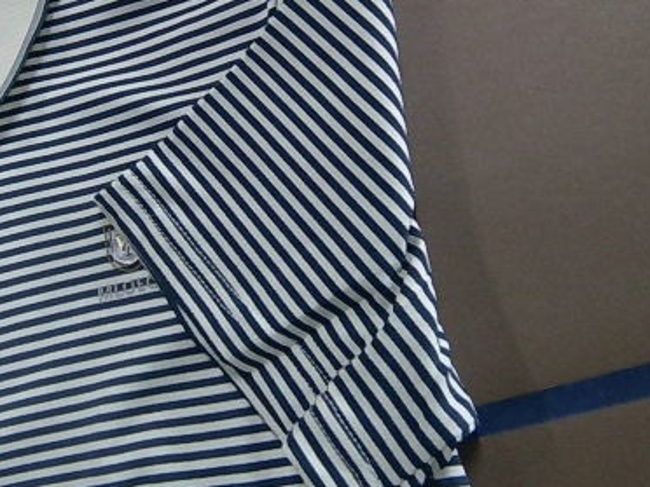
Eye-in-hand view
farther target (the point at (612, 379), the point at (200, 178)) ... the point at (200, 178)
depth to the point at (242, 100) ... 31 cm
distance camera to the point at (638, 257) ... 28 cm
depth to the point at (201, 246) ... 31 cm
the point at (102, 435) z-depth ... 31 cm
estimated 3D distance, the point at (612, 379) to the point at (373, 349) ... 8 cm
